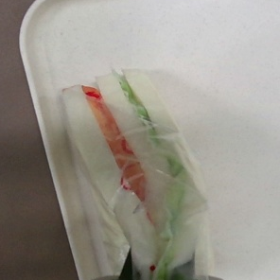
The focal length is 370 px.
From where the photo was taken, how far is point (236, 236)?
0.254m

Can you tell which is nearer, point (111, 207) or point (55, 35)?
point (111, 207)

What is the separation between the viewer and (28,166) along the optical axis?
257 mm

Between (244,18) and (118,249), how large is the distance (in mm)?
157

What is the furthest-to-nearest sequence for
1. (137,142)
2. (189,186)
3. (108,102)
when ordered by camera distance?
(108,102) → (137,142) → (189,186)

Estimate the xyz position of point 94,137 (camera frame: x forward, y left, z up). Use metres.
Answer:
(0.192, 0.022, 0.001)

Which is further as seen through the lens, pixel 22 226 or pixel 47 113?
pixel 22 226

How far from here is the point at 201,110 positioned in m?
0.236

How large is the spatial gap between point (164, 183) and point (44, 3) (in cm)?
14.1

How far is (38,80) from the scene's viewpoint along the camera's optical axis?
0.783 feet

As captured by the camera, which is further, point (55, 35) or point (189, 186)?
point (55, 35)

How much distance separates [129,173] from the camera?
161 millimetres

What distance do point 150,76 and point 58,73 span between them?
0.056 meters

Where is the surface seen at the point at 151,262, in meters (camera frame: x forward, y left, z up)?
(0.131, -0.004, -0.043)

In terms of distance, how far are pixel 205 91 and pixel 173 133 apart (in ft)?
0.226

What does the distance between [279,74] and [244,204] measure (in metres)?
0.092

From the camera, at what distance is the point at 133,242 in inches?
5.51

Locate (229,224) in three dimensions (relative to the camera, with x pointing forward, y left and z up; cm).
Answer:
(25.2, -6.3, -6.0)

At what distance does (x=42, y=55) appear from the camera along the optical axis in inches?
9.26

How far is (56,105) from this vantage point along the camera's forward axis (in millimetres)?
242

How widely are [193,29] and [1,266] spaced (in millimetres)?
207

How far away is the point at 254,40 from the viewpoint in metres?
0.224

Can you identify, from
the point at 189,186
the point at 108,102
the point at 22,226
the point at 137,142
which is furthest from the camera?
the point at 22,226
